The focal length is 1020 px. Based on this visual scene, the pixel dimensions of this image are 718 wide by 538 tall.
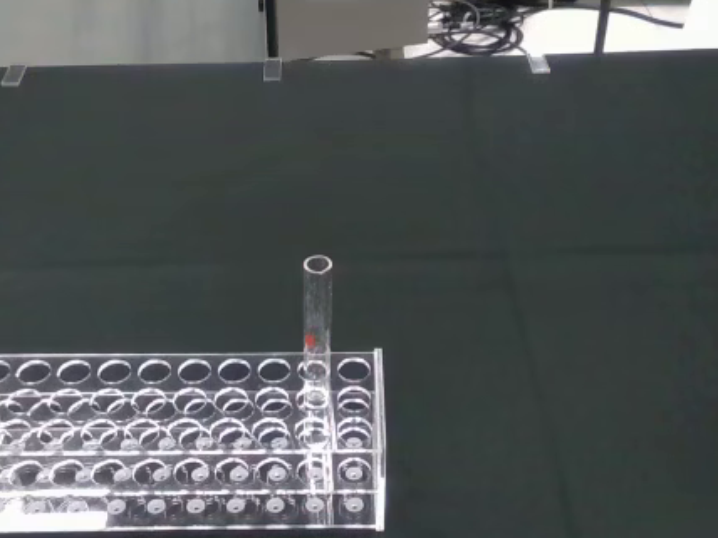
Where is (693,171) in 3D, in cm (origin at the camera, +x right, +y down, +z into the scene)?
(29.1, -8.5, 90.7)

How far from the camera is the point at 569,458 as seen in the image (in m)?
0.650

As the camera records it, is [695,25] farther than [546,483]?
Yes

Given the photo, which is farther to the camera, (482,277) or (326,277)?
(482,277)

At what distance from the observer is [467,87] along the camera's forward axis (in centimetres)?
102.6

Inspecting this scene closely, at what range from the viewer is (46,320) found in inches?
29.43

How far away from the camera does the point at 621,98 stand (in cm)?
100.9

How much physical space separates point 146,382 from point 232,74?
0.502m

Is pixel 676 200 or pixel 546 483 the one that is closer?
pixel 546 483

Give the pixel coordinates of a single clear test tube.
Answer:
[319,336]

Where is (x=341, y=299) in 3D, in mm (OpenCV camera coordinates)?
(-13, 23, 769)

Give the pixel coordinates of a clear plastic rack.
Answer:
(165,439)

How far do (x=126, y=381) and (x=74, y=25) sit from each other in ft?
2.996

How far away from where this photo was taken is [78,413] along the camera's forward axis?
616 millimetres

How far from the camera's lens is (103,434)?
0.605 m

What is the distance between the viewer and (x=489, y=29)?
98.21 inches

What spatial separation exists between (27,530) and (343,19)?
164.3 cm

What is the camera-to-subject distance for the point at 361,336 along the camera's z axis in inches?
29.03

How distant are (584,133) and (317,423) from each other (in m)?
0.483
